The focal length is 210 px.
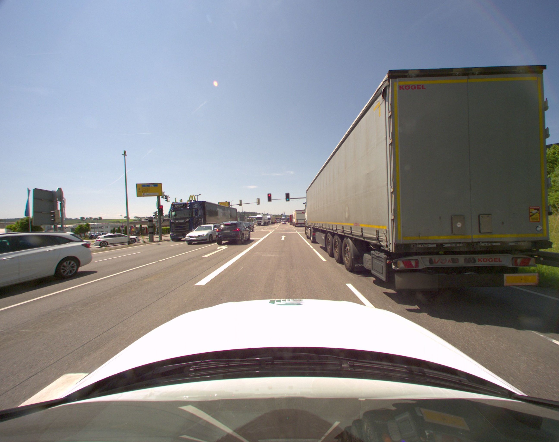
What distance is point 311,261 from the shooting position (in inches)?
313

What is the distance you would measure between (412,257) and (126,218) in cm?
2363

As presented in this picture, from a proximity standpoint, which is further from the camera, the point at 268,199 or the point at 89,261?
the point at 268,199

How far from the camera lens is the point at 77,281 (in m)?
5.92

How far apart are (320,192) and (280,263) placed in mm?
4120

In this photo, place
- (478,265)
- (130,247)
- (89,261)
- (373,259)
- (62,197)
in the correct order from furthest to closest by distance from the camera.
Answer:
(130,247) → (62,197) → (89,261) → (373,259) → (478,265)

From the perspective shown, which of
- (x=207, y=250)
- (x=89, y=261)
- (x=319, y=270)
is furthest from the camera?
(x=207, y=250)

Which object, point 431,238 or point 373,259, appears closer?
point 431,238

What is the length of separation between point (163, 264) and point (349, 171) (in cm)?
738

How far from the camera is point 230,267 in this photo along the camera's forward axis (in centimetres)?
699

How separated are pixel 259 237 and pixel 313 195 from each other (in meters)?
8.79

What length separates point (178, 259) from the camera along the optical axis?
28.7 feet

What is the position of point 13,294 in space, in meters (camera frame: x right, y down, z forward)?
(-6.42, 1.75, 4.98)

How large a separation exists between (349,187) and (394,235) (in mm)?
2499

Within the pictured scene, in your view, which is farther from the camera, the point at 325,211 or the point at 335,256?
the point at 325,211

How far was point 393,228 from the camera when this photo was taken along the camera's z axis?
3.52 m

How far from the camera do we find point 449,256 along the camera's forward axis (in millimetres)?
4868

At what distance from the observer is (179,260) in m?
8.45

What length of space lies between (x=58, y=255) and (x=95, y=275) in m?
1.06

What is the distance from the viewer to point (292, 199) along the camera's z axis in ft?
110

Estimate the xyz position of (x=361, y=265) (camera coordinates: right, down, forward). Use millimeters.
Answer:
(1993, 1140, 5317)

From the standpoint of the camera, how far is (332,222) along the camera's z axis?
25.7ft

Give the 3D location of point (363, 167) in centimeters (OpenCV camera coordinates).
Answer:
(179, -116, 470)
